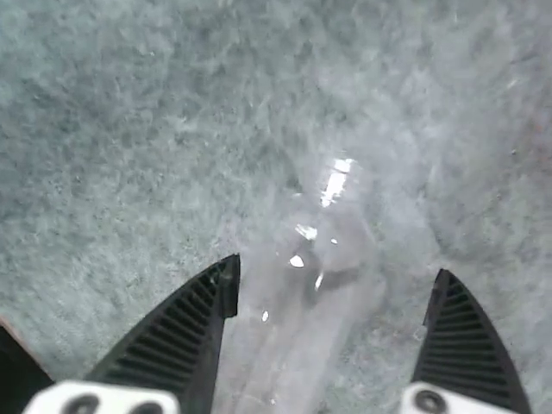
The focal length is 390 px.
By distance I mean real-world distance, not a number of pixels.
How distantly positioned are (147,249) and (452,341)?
0.357 ft

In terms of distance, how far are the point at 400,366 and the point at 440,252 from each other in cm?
5.3

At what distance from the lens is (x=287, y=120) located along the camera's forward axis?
5.48 inches

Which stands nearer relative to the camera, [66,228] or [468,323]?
[468,323]

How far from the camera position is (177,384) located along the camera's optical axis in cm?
8.2

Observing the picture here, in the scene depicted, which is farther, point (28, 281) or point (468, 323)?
point (28, 281)

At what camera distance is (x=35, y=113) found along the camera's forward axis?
0.135 meters

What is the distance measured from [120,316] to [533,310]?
0.169 metres

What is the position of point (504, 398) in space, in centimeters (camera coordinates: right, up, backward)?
(4.4, -3.8, -7.7)

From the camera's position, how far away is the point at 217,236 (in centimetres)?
14.9

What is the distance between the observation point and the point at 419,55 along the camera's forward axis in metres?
0.136

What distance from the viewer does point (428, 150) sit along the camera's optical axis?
144mm

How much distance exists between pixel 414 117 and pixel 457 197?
35 millimetres

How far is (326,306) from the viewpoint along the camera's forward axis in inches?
6.22

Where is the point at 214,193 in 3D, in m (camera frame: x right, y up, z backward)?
(-0.026, 0.005, -0.145)

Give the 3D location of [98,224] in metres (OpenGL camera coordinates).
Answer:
(-0.069, -0.006, -0.146)

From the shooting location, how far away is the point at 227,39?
0.132m

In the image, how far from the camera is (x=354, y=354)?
16.5 cm

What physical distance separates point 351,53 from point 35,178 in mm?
121

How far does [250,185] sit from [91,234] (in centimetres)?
6.3
